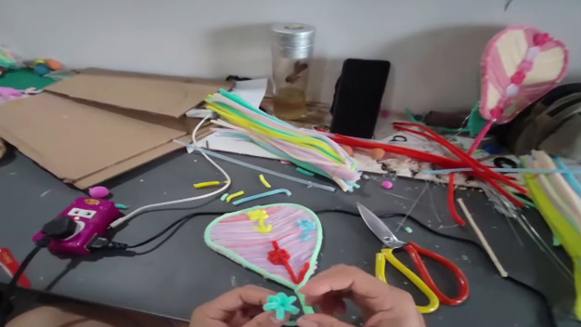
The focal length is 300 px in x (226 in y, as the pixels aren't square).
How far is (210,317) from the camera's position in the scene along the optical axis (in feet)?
0.715

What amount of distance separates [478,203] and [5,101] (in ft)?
2.887

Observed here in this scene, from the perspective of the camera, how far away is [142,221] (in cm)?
39.5

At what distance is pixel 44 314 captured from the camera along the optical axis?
0.310 m

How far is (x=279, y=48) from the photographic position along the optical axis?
56.7 centimetres

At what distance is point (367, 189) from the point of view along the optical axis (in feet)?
1.594

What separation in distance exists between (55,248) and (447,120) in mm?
670

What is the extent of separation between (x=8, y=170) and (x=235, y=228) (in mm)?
408

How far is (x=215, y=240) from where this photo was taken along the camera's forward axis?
1.213 ft

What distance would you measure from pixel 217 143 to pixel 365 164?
0.261m

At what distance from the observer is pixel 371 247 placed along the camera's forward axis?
1.252 feet

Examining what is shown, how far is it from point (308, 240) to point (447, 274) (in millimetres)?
179

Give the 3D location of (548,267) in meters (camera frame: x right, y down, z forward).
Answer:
(0.336, 0.178, 0.377)

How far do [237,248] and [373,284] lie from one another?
0.202 metres

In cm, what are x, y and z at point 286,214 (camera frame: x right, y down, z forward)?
(-0.6, 9.3, 41.4)

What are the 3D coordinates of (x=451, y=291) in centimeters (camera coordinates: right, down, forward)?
(19.1, 19.7, 32.8)

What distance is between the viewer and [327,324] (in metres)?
0.193

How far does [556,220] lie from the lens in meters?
0.423
